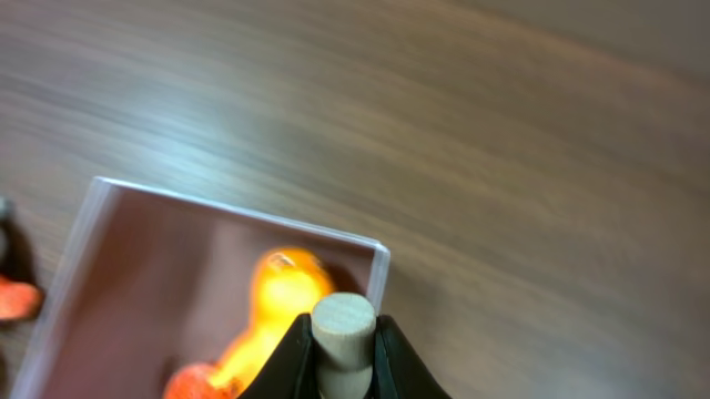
Prompt: How much is the distance from the surface at 436,214 to the surface at 141,82 in inches? Number only.
Response: 12.2

Prompt: Depth of the surface at 436,214 from the viewer in inches? Number only.
Response: 12.3

Prompt: Say how far the surface at 70,366 is from the surface at 219,355. Give it in inches. Number only.
Response: 4.9

